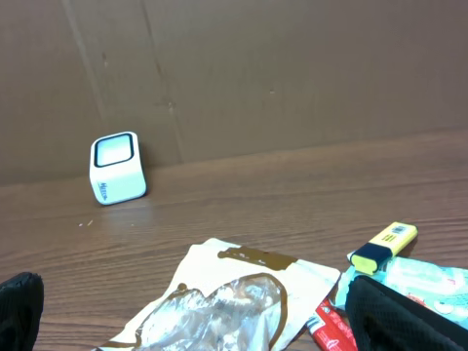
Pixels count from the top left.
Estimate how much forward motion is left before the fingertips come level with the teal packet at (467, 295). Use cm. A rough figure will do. 11 cm forward.
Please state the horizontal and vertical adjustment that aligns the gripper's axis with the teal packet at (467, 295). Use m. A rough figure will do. Go 0.20 m right and 0.11 m down.
